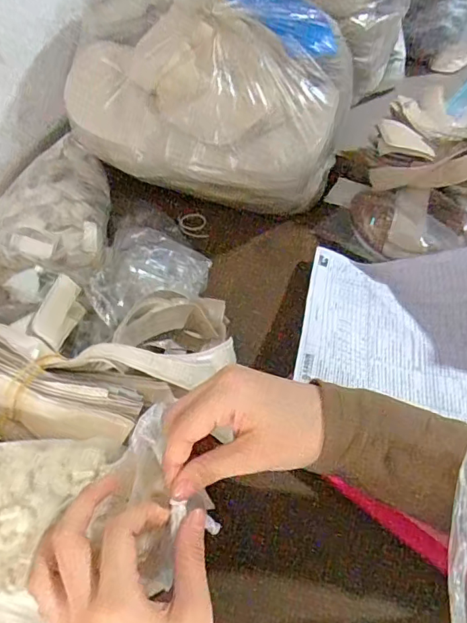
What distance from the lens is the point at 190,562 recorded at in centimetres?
28.1

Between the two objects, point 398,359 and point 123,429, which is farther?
point 398,359

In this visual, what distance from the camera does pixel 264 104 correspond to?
482 millimetres

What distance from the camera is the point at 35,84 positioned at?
23.27 inches

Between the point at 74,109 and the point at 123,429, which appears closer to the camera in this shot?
the point at 123,429

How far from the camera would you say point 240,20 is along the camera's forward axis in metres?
0.48

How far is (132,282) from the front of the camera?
0.50 m

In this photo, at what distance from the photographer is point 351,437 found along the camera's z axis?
0.999ft

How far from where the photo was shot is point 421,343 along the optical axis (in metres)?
0.47

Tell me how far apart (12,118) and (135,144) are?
0.20 metres

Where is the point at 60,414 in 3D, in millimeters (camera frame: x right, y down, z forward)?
(-126, 75, 354)

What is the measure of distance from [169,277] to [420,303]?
0.26 metres

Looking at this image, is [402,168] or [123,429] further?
[402,168]

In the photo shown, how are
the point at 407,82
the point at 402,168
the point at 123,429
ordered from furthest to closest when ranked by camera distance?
the point at 407,82 > the point at 402,168 > the point at 123,429

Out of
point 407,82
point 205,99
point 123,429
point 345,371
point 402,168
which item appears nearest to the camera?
point 123,429

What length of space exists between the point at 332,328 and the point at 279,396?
17.1cm

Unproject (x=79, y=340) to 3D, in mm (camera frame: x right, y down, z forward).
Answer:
(-154, 29, 490)

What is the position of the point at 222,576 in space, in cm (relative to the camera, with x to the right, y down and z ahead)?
(-0.8, 18.8, 34.6)

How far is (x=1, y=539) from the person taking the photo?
0.995 ft

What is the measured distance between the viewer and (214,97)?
0.48 meters

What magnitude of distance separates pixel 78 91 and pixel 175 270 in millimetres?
211

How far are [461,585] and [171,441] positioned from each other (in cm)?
16.8

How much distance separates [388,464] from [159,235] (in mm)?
324
